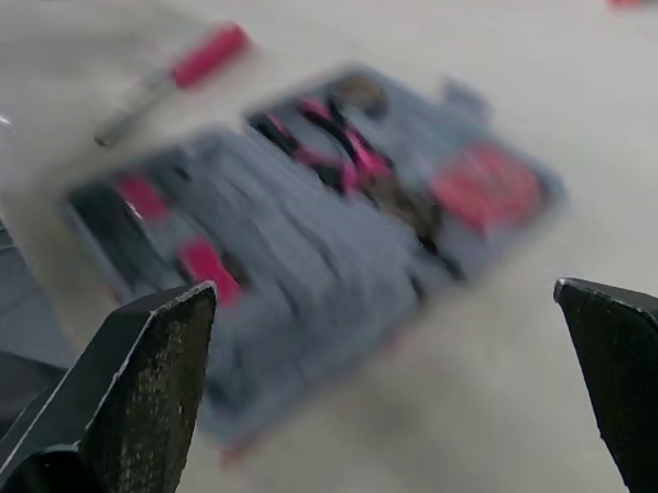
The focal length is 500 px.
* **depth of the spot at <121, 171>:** 310 millimeters
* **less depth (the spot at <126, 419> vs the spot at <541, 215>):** the spot at <126, 419>
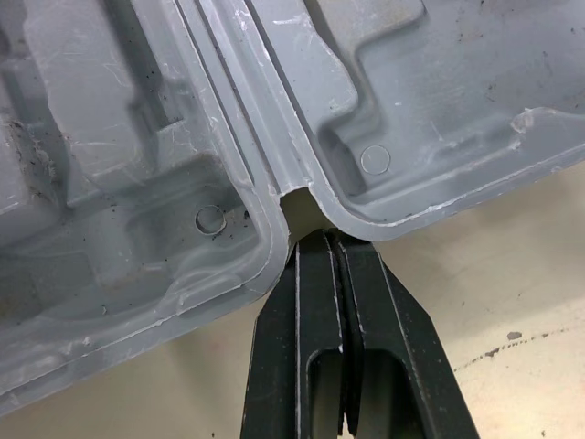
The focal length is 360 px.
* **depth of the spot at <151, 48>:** 94 millimeters
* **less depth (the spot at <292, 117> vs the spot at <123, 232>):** the spot at <292, 117>
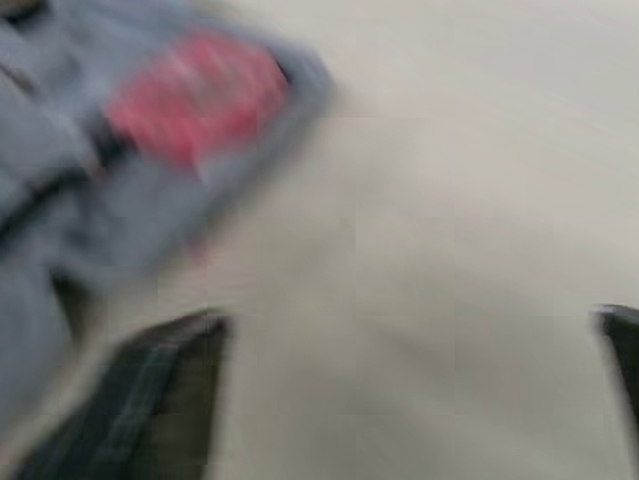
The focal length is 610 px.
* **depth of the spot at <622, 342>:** 90 millimeters
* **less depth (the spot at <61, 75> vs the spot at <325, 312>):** the spot at <325, 312>
